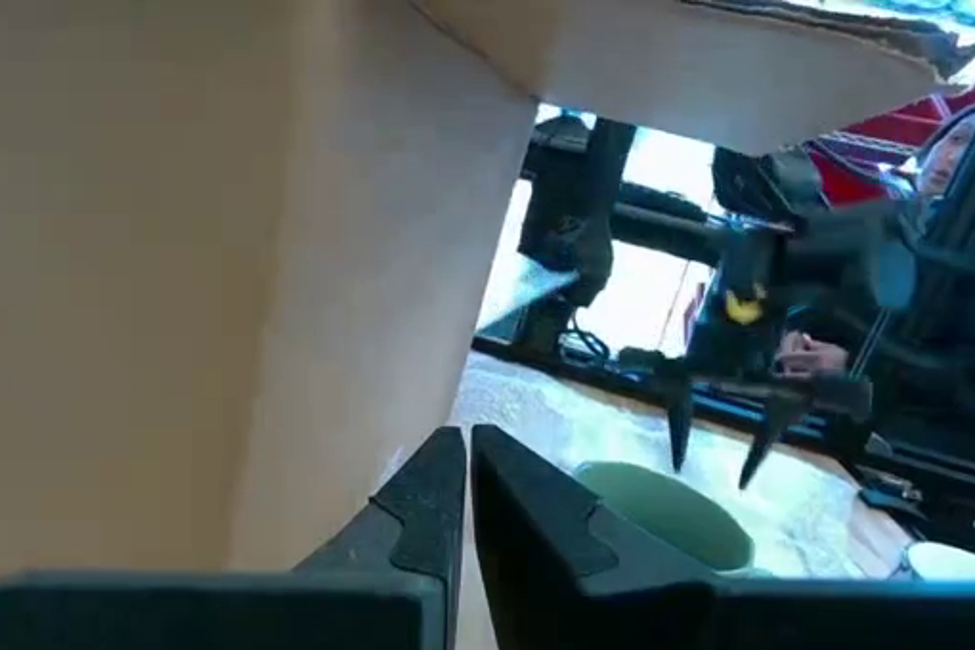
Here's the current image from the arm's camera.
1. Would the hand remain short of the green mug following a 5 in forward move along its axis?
Yes
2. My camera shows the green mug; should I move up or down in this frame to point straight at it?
Nudge it down.
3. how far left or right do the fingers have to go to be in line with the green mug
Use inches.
Maybe 4.6 in to the right.
